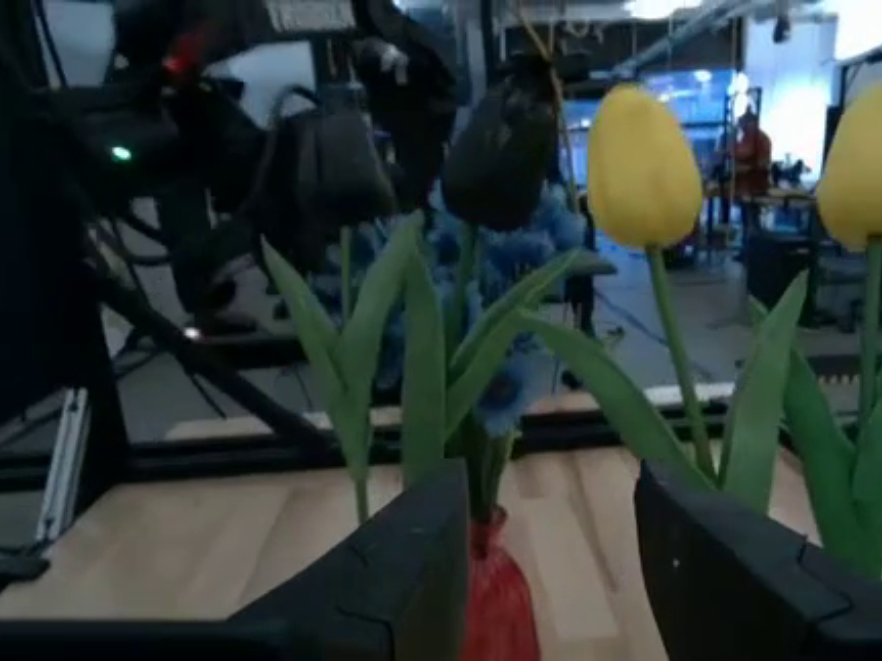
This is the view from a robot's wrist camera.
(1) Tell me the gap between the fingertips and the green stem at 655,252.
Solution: 10.7 centimetres.
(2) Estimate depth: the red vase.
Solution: 38.3 centimetres.
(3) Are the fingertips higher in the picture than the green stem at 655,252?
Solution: No.
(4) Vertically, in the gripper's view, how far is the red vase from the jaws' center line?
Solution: Down: 22.9 centimetres.
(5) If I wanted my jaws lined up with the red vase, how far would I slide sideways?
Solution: Left: 0.8 centimetres.
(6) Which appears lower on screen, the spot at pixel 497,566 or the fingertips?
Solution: The spot at pixel 497,566.
